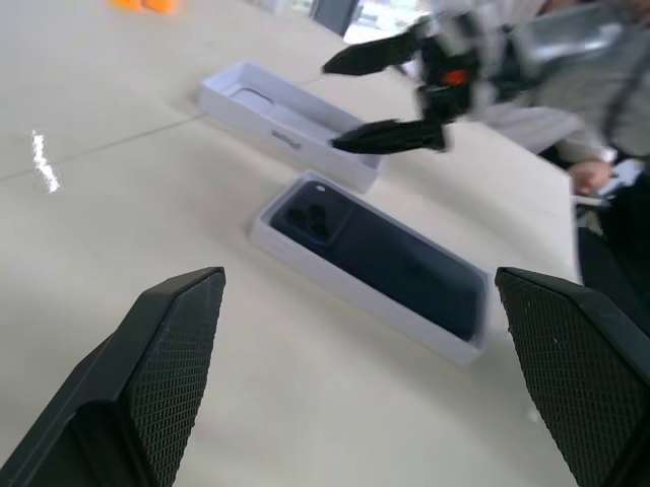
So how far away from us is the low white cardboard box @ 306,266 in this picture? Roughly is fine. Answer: 253 mm
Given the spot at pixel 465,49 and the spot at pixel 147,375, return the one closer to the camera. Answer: the spot at pixel 147,375
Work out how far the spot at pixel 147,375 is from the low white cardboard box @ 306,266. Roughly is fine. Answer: 192 mm
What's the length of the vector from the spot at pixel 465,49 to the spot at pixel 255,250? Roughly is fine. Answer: 195 mm
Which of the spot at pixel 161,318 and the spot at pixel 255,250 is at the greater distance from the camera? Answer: the spot at pixel 255,250
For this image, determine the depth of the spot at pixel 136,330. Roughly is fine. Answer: 67 mm
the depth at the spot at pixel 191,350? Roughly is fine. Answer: 79 mm
